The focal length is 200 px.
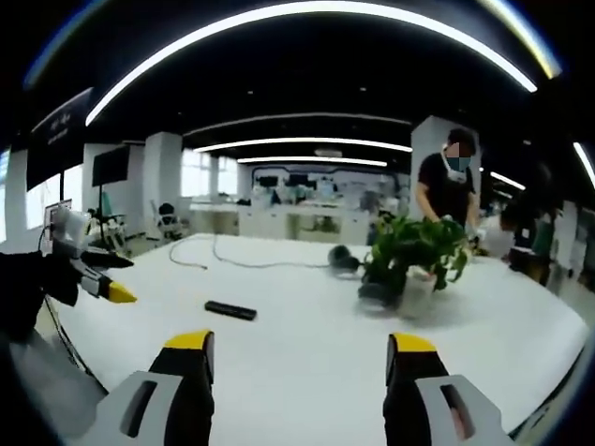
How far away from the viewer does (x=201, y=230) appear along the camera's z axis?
10.080 feet

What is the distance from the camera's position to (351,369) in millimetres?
286

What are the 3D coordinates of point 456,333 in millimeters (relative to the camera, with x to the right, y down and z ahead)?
(419, 276, 329)

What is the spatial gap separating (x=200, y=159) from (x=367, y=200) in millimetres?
3747

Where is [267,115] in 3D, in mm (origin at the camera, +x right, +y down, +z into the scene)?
(-539, -1958, 3196)

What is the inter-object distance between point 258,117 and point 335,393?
382.4 centimetres

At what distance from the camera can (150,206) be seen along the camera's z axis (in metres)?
3.185

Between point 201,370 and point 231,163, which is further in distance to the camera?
point 231,163

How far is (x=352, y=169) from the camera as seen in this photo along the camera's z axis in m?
4.157

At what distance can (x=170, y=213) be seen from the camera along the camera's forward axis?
2.918 m

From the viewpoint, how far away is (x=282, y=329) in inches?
16.23

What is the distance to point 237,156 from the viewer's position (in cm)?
447.5

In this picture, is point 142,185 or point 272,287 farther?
point 142,185

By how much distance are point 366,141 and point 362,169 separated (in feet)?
2.121

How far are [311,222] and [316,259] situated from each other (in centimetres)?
234.7

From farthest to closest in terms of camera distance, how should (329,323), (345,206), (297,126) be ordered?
(297,126), (345,206), (329,323)

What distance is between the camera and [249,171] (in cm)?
440.7

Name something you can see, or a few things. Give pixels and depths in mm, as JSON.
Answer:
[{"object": "plant", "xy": [410, 255], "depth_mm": 473}, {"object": "remote control", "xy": [230, 309], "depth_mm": 455}]
